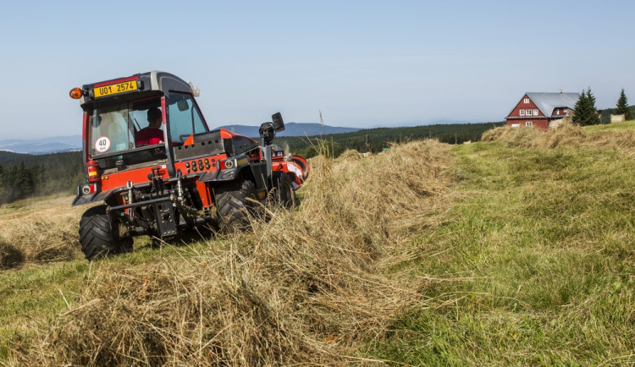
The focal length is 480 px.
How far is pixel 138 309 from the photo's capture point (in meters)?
2.57

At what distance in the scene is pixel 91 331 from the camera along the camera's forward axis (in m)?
2.33

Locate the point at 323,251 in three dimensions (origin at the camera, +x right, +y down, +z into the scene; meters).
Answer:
(0.04, 0.54, 3.86)

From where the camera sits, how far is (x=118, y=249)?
6734 mm

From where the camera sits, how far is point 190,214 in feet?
20.7

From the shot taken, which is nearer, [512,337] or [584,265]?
[512,337]

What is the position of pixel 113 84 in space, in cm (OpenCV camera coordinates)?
(-278, -135, 657)

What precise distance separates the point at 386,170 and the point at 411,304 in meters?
5.92

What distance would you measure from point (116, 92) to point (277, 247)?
13.8 feet

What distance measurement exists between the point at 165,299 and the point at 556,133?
14.9 metres

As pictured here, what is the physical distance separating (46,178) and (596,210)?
50104 mm

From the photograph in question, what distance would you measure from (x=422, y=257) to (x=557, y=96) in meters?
80.7

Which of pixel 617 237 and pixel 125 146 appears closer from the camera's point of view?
pixel 617 237

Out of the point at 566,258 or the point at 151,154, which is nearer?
the point at 566,258

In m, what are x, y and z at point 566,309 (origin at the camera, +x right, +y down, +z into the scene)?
(1.52, 0.77, 2.94)

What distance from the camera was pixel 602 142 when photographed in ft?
39.5

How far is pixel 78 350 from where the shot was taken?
2332mm

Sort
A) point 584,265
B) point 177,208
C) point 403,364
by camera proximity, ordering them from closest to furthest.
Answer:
point 403,364
point 584,265
point 177,208

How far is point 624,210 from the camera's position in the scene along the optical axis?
16.1ft

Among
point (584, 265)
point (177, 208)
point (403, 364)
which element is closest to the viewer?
point (403, 364)

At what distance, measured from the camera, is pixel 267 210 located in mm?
4121

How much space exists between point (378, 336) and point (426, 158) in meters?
9.99

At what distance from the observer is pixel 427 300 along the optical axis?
331 centimetres
